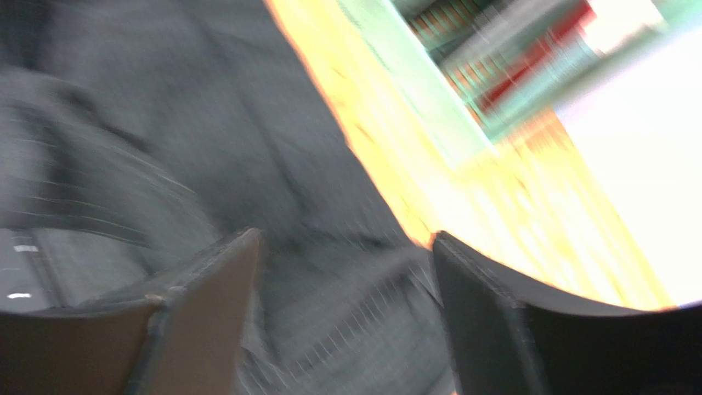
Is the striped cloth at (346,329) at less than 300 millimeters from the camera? No.
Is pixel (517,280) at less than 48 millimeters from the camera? No.
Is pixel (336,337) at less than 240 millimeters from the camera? No.
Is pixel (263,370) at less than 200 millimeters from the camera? No.
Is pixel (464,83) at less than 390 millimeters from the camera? No.
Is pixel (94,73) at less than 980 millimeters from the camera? Yes.
